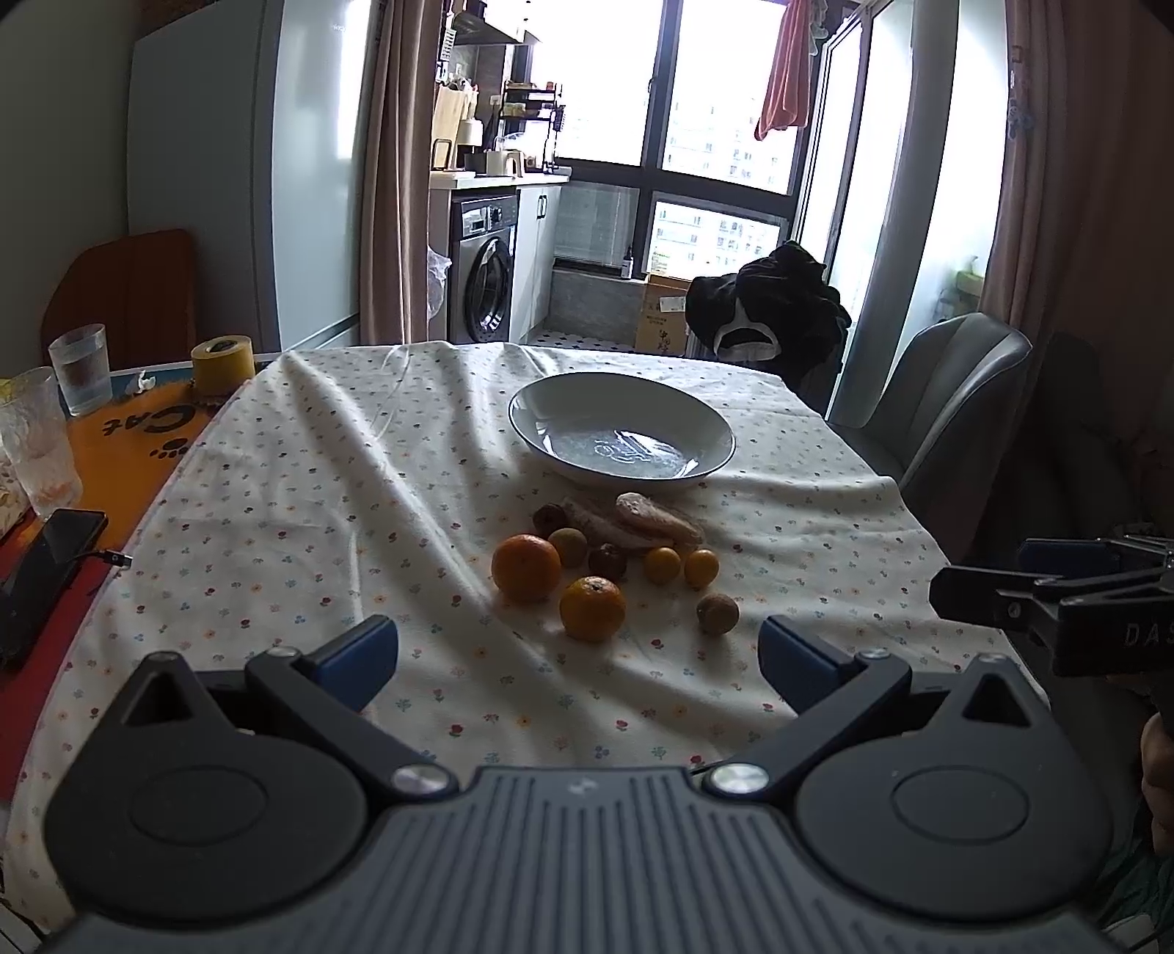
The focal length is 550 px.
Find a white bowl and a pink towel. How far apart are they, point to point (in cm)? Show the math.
White bowl: pixel (605, 428), depth ≈ 53.7 cm
Pink towel: pixel (789, 87), depth ≈ 160.4 cm
Gap in the image plane ≈ 172.7 cm
Depth gap = 160.4 − 53.7 = 106.7 cm
Total distance = √(gap in the image plane² + depth gap²) = √(172.7² + 106.7²) = 203.0 cm
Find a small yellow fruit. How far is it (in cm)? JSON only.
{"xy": [662, 564], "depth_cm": 36.5}
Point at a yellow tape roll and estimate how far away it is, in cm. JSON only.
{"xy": [221, 362], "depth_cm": 52.2}
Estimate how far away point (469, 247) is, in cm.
177.4
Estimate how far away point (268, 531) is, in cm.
36.0
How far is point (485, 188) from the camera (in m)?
1.799
